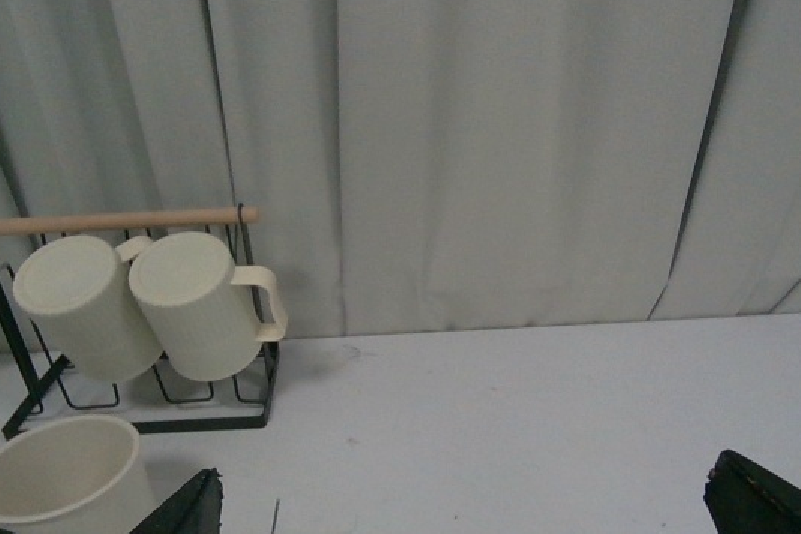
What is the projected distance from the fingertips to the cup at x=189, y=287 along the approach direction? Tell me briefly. Estimated 30.7 centimeters.
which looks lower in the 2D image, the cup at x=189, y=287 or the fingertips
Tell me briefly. The fingertips are lower in the 2D image.
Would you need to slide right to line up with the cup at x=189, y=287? no
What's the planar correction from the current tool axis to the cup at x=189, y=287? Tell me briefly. You'd move 15.3 centimeters left and 11.0 centimeters down.
